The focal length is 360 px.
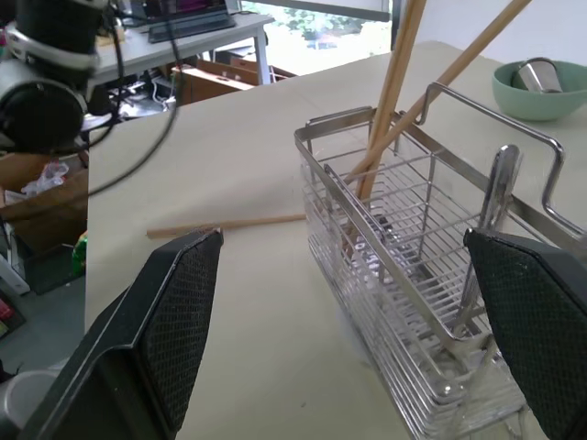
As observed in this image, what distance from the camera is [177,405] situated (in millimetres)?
68

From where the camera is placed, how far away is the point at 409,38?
274mm

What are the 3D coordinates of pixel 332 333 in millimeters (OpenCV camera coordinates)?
(37, 96, 307)

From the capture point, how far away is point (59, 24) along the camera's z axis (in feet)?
0.88

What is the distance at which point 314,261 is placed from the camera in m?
0.37

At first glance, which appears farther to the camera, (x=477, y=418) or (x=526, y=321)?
(x=477, y=418)

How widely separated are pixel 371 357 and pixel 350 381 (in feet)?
0.08

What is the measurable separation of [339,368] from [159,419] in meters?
0.24

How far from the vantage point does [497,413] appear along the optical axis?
0.691 ft

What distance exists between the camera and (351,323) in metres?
0.30

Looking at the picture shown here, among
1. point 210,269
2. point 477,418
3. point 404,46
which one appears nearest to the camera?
point 210,269

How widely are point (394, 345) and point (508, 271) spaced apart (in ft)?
0.49

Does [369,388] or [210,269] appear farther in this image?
[369,388]

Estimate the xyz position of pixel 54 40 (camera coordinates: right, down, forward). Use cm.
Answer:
(-18.0, -13.8, 27.4)

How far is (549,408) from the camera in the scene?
0.07 meters

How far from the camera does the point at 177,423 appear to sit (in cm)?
6.8

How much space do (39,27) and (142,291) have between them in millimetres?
300

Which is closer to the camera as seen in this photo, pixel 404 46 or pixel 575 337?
pixel 575 337

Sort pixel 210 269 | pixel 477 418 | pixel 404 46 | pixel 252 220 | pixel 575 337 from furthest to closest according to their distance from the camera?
pixel 252 220 → pixel 404 46 → pixel 477 418 → pixel 210 269 → pixel 575 337

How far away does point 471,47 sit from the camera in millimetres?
216

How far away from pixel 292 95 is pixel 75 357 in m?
0.69

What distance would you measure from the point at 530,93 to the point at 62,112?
592 mm

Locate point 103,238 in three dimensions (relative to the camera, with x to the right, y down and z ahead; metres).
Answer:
(-0.227, 0.023, 0.439)
